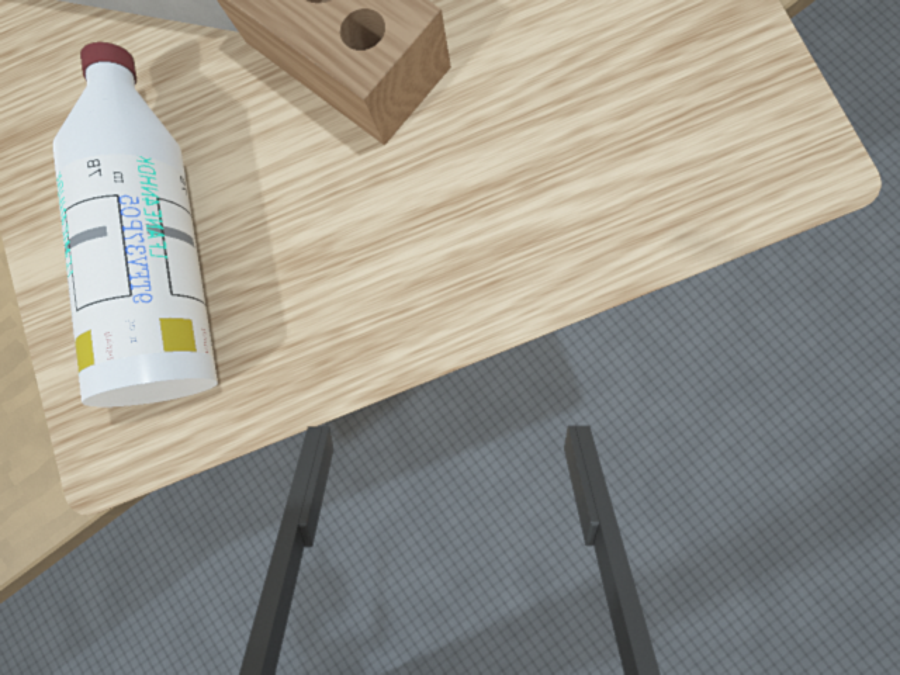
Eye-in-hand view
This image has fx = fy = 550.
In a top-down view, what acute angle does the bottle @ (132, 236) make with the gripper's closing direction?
approx. 77 degrees
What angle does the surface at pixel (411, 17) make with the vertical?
approx. 90 degrees
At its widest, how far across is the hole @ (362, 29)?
approx. 27 mm
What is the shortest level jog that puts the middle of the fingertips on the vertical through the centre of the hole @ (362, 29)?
approx. 235 mm
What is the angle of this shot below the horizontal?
approx. 79 degrees
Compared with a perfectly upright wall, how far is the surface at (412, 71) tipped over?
approx. 0 degrees
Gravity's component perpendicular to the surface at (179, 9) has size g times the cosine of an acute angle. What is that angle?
approx. 90 degrees
